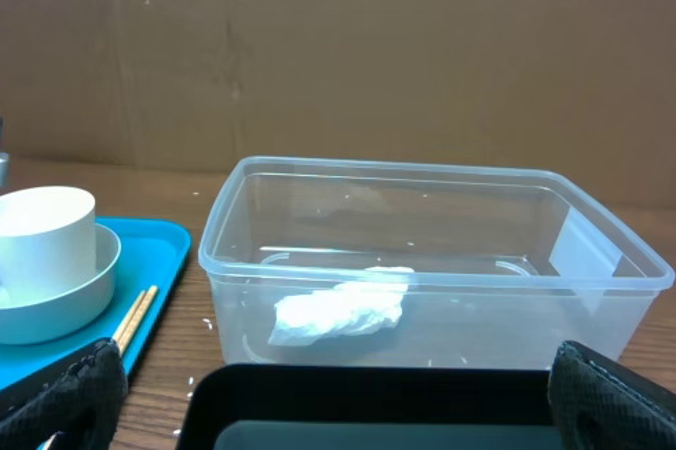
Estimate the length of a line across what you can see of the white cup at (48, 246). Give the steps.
Physical span ≈ 8.7 cm
Edge pixels: (24, 190), (67, 290)
Span in pixels = √((67 - 24)² + (290 - 190)²) = 109 px
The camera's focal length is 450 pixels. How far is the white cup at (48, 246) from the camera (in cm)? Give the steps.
Depth = focal length × physical span / span in pixels = 450 × 8.7 / 109 = 35.9 cm
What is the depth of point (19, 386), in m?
0.070
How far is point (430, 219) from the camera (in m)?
0.452
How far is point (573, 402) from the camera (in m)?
0.086
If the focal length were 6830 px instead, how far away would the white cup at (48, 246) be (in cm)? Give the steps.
Depth = focal length × physical span / span in pixels = 6830 × 8.7 / 109 = 545.1 cm
